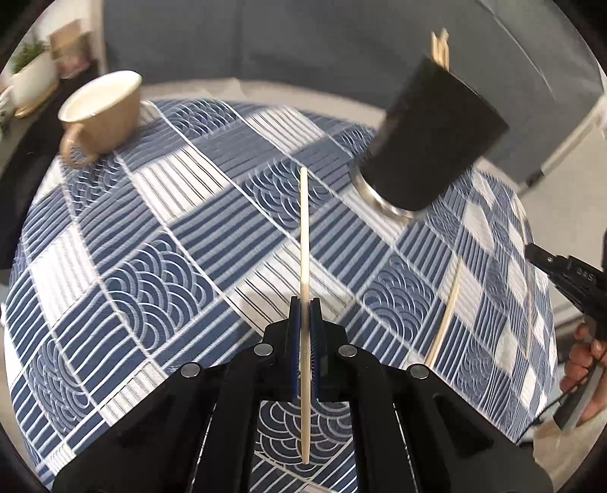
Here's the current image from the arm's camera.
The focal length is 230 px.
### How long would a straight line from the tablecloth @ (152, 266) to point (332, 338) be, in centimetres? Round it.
It's about 14 cm.

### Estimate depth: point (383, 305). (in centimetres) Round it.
Maybe 20 cm.

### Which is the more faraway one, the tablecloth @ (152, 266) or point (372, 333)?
Point (372, 333) is deeper.

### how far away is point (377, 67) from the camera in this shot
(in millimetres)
The camera is 276 mm from point (377, 67).

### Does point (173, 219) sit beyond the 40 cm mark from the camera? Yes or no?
no

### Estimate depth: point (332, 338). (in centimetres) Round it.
That's 9 cm.

